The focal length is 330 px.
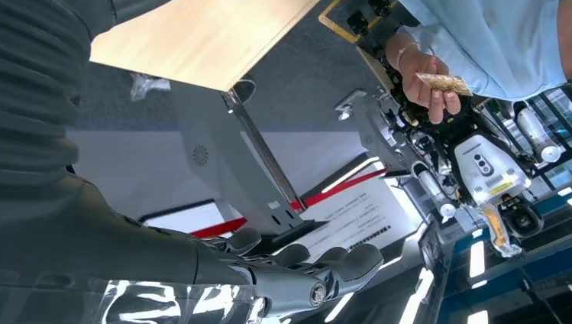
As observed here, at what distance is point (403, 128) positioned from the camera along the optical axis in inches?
77.55

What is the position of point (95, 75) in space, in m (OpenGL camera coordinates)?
(-0.833, 0.380, -1.481)

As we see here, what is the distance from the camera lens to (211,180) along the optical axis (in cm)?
141.5

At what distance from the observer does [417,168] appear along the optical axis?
6.237ft

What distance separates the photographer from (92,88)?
1535mm

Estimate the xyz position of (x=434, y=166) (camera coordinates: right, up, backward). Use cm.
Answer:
(86.9, -2.9, -188.5)

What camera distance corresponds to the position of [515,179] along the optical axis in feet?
5.132

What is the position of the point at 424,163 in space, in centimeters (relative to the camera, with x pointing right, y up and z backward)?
(80.7, -0.7, -188.0)

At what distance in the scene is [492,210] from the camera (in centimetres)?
166.8

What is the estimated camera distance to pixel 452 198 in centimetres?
182.2

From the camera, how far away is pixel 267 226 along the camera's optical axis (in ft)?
4.186

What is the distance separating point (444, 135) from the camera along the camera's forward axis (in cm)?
181.7
